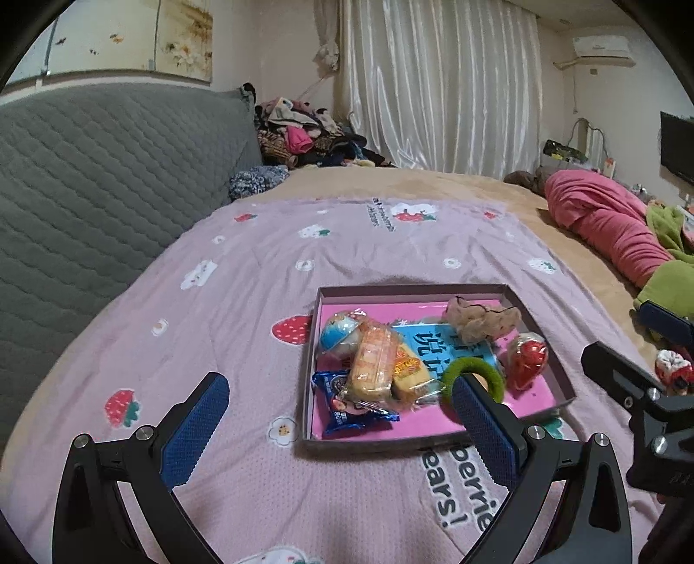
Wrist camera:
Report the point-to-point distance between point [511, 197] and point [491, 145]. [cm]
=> About 174.6 cm.
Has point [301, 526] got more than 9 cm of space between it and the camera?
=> yep
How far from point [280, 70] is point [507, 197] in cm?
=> Just about 230.9 cm.
